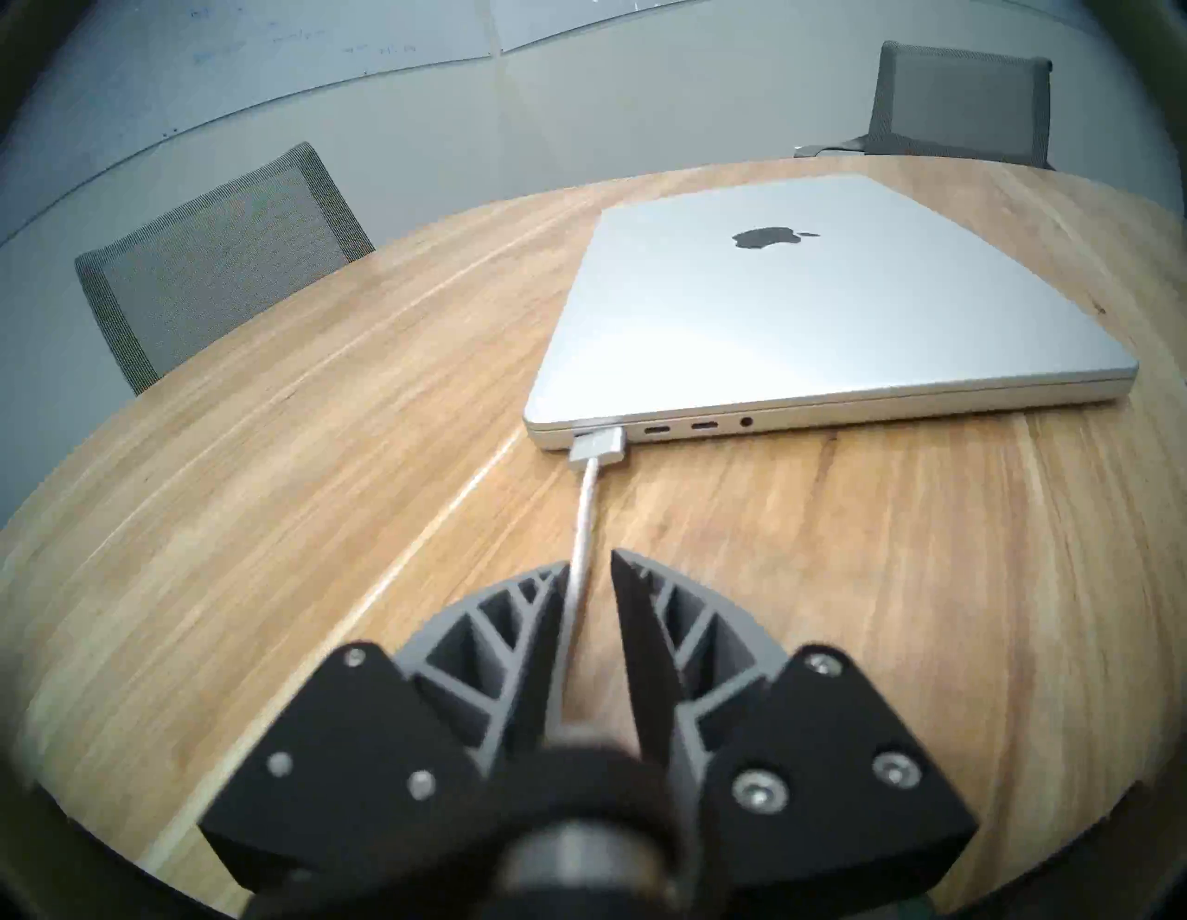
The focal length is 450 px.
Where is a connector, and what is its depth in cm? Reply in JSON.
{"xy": [603, 445], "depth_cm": 14.0}
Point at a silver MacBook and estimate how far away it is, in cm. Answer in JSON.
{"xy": [797, 302], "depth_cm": 17.6}
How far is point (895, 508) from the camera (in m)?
0.112
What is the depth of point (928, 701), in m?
0.076
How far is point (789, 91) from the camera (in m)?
1.670
